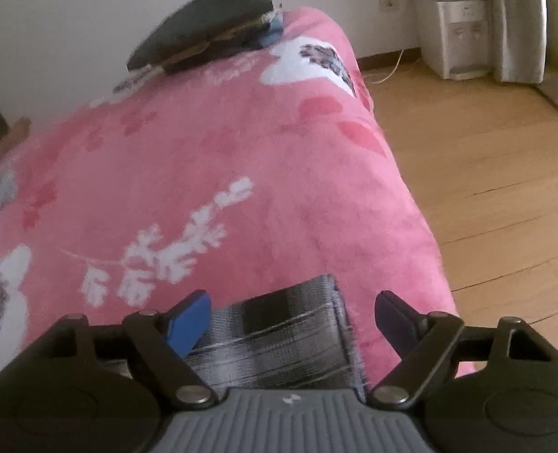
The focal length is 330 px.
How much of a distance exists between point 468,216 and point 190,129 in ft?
2.372

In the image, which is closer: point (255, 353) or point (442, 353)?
point (442, 353)

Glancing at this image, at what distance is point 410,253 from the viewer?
0.653ft

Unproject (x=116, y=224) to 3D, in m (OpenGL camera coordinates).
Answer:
(-0.159, 0.002, -0.301)

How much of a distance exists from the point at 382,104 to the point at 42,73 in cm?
173.8

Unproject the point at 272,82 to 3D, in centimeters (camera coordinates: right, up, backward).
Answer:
(-0.8, 17.8, -38.8)

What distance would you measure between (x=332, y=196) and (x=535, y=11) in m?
1.285

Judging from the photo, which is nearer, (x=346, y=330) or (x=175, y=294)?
(x=346, y=330)

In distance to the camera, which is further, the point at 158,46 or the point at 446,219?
the point at 446,219

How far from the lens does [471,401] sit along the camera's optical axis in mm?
51

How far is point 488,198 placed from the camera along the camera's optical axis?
0.785 meters

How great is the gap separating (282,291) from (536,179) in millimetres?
965

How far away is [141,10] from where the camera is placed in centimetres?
118.0

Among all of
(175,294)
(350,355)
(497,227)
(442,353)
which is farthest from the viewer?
(497,227)

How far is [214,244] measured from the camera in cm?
23.6

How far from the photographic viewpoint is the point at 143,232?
27.5cm

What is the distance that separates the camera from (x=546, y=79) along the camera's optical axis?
98.8cm

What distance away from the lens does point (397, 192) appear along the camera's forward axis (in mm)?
237

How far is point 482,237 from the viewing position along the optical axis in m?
0.723

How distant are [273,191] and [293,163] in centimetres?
3.2

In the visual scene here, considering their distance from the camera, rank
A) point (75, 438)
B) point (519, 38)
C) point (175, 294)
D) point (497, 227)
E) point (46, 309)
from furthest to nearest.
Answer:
1. point (519, 38)
2. point (497, 227)
3. point (46, 309)
4. point (175, 294)
5. point (75, 438)

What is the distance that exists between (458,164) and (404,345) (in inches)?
38.17

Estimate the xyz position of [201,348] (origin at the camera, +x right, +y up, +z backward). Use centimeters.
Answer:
(-4.2, -6.6, -17.0)
